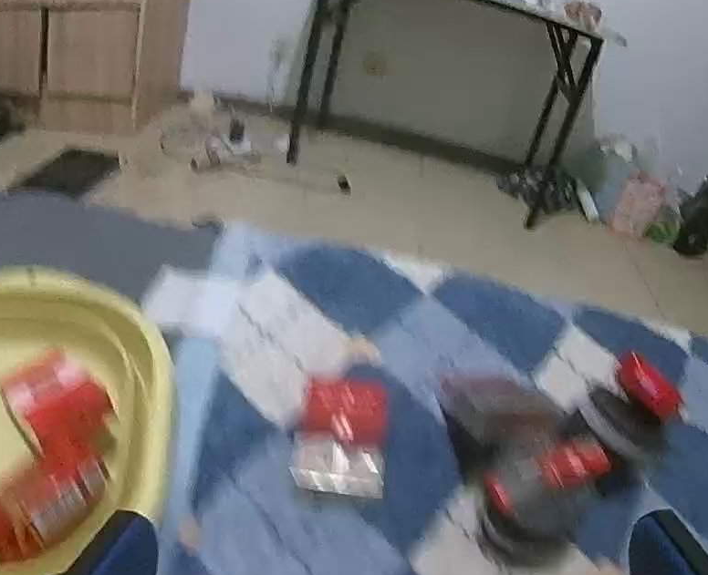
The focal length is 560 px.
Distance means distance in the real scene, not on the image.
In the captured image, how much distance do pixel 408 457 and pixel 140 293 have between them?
0.262 meters

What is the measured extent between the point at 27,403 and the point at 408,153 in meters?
1.993

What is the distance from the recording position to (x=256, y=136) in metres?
2.010

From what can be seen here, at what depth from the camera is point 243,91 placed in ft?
7.120

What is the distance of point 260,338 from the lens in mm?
442

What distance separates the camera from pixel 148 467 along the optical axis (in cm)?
30.4

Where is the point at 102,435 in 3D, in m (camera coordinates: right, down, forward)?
(-0.160, 0.089, 0.320)

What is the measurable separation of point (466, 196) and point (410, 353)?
5.174 ft

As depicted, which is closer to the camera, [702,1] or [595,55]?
[595,55]

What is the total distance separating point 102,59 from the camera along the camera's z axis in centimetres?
168.8

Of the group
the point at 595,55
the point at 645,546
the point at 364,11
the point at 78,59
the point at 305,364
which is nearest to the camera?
the point at 645,546

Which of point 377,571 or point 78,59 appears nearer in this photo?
point 377,571

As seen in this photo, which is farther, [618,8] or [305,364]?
[618,8]

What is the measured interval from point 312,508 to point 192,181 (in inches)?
57.48

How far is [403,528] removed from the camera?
1.104 ft

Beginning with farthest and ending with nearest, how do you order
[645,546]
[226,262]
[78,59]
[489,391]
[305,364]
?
[78,59], [226,262], [305,364], [489,391], [645,546]

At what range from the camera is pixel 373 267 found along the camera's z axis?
1.769 feet

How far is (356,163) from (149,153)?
721mm

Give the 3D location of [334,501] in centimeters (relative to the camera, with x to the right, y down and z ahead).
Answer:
(-1.4, 13.7, 34.3)

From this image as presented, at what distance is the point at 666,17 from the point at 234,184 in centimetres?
173.0

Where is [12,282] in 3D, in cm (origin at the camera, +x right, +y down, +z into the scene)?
(-28.1, -1.2, 40.1)

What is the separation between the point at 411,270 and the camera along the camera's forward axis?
0.547m

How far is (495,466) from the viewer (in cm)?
33.6
